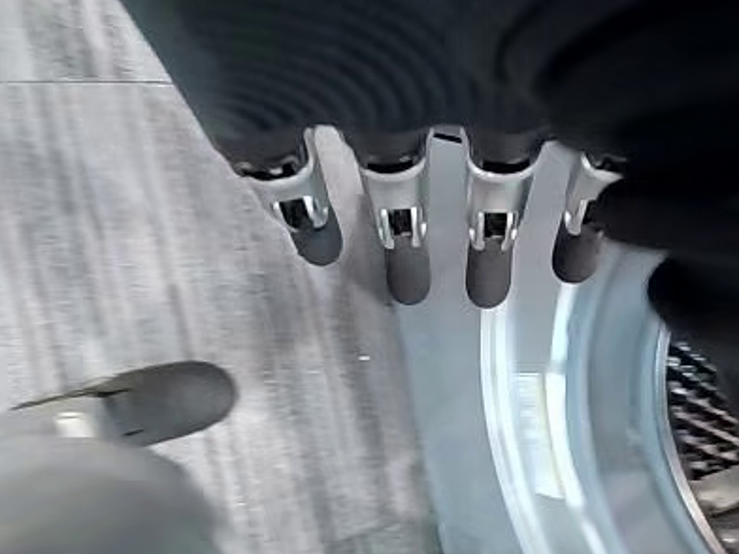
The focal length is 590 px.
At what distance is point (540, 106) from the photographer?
7.4 centimetres

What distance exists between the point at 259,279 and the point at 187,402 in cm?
12.3

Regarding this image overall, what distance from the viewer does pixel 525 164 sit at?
13.3 centimetres

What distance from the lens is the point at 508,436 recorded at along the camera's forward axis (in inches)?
18.20

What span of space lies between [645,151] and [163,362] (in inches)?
20.12

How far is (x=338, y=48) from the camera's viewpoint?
7.9cm

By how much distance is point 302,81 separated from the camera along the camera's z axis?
0.086 metres

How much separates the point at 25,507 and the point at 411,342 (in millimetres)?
444

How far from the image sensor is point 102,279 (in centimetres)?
52.0

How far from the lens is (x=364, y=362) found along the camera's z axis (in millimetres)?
574

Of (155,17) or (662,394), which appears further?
(662,394)

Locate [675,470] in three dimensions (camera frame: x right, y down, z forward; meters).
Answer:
(0.188, 0.118, 0.330)

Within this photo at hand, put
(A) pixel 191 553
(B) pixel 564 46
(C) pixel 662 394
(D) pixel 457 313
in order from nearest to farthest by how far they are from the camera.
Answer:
(B) pixel 564 46 < (A) pixel 191 553 < (C) pixel 662 394 < (D) pixel 457 313

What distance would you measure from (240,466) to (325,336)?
0.457 feet

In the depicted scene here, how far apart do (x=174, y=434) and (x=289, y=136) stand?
1.493 feet

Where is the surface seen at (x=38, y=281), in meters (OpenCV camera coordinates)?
(-0.253, 0.008, 0.508)

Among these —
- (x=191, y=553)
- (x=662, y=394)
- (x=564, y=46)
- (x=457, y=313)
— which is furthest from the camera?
(x=457, y=313)

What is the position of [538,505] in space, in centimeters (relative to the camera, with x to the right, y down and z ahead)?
(13.2, 18.0, 43.3)

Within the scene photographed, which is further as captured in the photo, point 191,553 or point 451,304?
point 451,304

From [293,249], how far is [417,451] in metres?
0.231

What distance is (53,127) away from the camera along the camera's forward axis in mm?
524

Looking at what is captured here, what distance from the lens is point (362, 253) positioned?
0.584m

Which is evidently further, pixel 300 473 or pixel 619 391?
pixel 300 473
